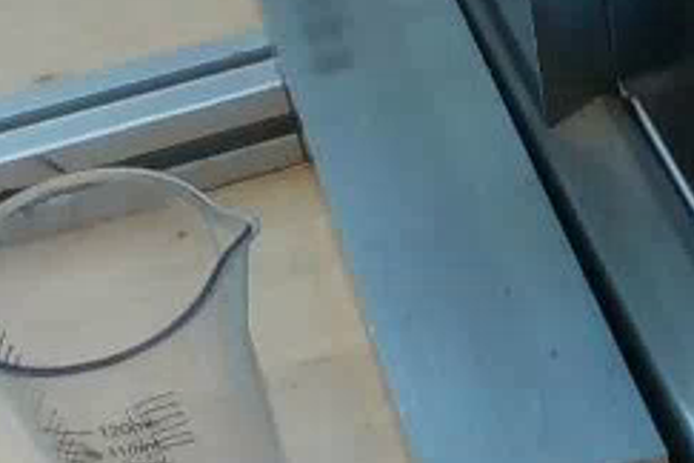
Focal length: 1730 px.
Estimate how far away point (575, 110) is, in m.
0.43
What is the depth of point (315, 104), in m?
0.45
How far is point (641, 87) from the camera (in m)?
0.43
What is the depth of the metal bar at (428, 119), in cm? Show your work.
True size: about 5.0 cm
Edge pixels: (313, 158), (500, 96)
Size in pixels = sqrt((500 - 313)^2 + (158 - 96)^2) = 197 px
Distance = focal length * true size / size in pixels = 1730 * 5.0 / 197 = 43.9 cm
